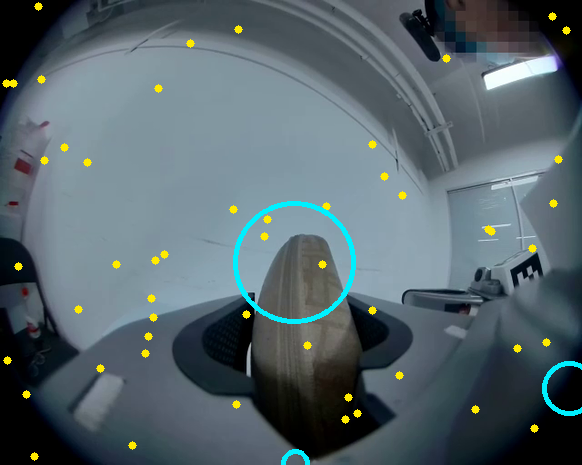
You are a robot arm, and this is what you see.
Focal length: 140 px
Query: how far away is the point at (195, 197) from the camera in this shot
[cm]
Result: 39.9 centimetres.
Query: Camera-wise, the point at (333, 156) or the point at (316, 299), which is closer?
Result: The point at (316, 299).
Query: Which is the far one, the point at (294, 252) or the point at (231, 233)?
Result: The point at (231, 233).
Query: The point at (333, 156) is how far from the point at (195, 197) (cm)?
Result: 68.3 centimetres.
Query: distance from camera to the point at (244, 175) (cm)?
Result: 47.6 centimetres.
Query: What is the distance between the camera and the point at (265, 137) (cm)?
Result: 51.9 centimetres.
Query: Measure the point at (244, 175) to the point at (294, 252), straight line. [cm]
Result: 46.7 centimetres.
